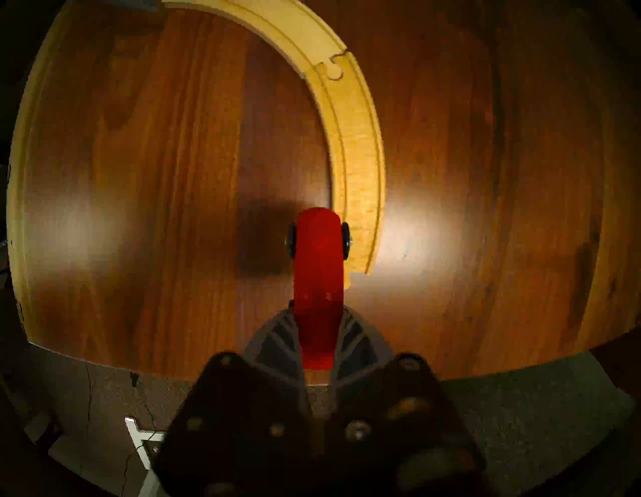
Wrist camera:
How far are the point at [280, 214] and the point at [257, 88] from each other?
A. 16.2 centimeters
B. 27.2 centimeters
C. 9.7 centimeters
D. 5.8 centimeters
C
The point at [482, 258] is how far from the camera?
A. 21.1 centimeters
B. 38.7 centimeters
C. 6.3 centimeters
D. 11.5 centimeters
A
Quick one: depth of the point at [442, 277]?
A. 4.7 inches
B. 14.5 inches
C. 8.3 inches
C
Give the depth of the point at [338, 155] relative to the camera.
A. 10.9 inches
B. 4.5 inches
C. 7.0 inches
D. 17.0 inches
C
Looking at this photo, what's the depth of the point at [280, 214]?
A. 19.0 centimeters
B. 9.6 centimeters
A
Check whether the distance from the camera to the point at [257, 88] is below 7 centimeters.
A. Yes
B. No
B
